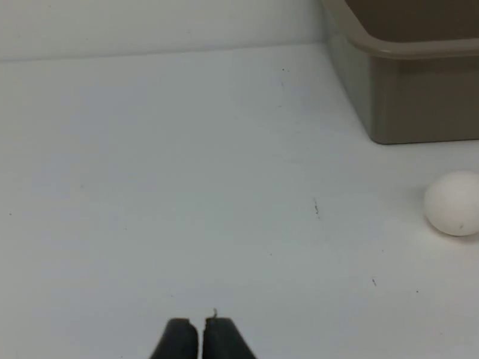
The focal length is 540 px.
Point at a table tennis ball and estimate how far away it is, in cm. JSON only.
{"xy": [461, 202], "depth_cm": 32.6}
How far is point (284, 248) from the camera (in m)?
0.335
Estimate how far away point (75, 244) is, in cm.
34.4
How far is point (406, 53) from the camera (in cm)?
34.7
